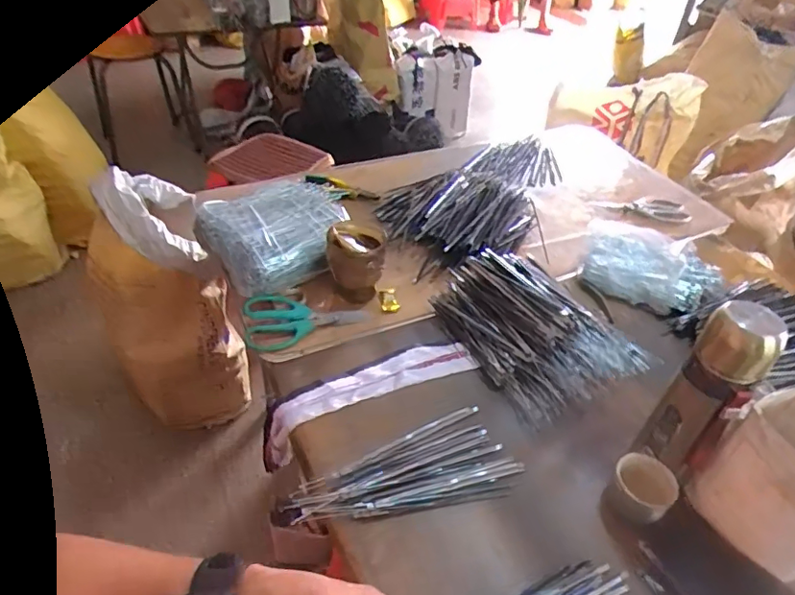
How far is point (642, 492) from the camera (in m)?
0.561
